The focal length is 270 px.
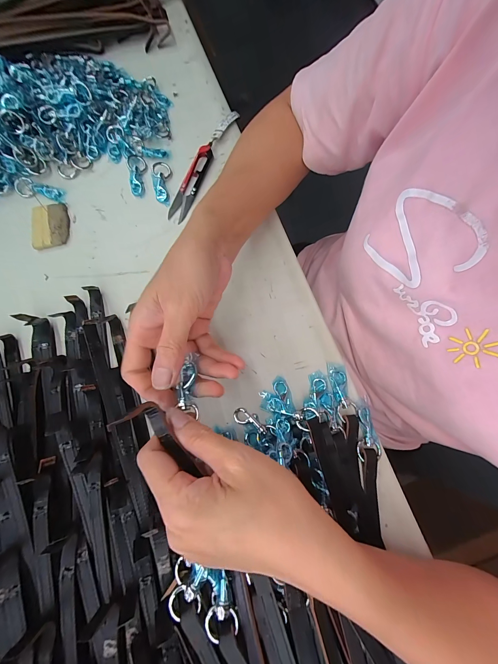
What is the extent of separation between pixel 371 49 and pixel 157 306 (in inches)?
10.21

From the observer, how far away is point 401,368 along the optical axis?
25.4cm

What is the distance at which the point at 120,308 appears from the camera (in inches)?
11.68

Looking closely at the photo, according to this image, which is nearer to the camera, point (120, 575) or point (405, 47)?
point (405, 47)

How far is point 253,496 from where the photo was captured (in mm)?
153

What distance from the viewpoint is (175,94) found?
14.05 inches

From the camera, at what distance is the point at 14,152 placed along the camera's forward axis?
0.309 meters

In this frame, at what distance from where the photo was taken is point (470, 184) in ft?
0.570

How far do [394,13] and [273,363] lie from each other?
291mm

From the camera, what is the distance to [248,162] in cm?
27.4

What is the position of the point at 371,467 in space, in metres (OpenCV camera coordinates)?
(0.114, 0.126, 0.253)

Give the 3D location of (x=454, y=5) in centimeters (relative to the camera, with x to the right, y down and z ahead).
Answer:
(12.2, -19.5, 15.5)

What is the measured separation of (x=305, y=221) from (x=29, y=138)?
379mm

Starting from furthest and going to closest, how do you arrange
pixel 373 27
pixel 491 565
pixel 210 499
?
pixel 491 565
pixel 373 27
pixel 210 499

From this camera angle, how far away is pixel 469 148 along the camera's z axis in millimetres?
169

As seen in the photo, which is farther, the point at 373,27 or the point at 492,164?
the point at 373,27

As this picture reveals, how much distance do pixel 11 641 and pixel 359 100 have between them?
0.502 meters

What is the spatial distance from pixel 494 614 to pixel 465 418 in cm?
13.6

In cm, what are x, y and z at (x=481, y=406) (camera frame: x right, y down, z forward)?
(17.1, 5.5, 19.7)

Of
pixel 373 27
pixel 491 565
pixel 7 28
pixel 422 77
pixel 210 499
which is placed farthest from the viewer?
pixel 491 565

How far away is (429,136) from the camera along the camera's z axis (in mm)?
185

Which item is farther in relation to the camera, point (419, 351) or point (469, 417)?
point (419, 351)

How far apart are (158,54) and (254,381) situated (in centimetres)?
47.3
